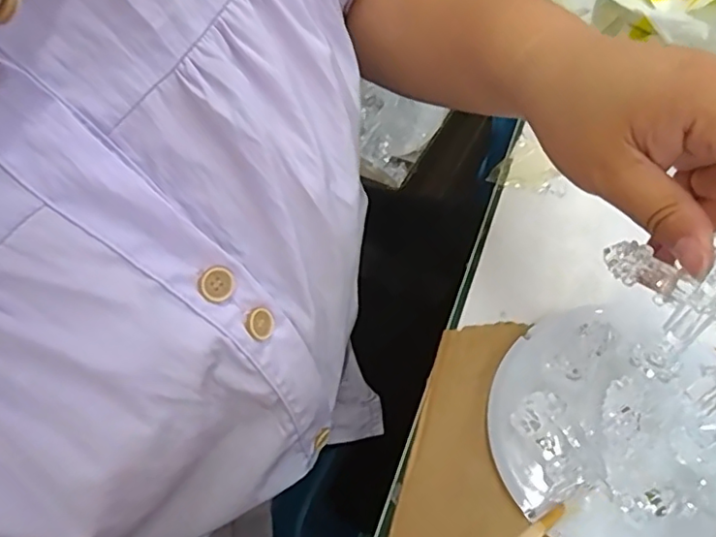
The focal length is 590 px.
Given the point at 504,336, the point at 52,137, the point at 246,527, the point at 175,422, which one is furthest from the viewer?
the point at 246,527

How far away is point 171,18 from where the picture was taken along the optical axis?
0.682ft

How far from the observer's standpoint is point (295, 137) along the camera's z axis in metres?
0.24

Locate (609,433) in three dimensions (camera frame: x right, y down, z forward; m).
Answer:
(0.121, 0.079, 0.268)

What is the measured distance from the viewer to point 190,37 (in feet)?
0.70

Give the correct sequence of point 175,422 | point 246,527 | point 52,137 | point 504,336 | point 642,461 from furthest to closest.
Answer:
point 246,527, point 504,336, point 642,461, point 175,422, point 52,137

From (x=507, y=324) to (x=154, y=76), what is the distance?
8.50 inches

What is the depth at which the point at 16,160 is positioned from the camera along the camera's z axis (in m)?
0.19

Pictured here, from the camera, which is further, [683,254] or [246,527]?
[246,527]

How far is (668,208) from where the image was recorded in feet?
0.68

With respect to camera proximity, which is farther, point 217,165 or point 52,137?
point 217,165

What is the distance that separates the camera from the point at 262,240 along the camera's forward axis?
0.794ft

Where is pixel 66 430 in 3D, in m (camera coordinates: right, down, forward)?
(-0.091, 0.052, 0.196)

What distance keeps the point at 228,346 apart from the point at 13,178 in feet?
0.29

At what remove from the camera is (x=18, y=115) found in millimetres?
190

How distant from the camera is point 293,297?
0.26 m

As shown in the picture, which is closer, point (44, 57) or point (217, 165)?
point (44, 57)

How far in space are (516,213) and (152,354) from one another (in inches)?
9.58

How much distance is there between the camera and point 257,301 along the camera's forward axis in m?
0.24

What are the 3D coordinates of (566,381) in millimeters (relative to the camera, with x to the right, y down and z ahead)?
(106, 57, 286)

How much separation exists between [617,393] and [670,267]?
3.00 inches

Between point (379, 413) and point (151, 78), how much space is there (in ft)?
1.00

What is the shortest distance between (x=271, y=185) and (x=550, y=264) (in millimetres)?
191
